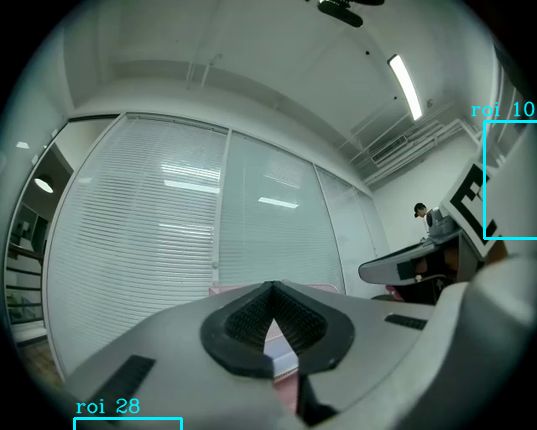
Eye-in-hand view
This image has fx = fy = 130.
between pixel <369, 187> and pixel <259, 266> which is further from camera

pixel <369, 187>

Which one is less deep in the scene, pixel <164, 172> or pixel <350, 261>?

pixel <164, 172>

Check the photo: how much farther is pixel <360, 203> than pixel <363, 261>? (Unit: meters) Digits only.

0.64

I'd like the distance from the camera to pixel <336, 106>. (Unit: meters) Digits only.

1.56

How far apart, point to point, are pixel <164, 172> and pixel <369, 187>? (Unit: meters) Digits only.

3.73

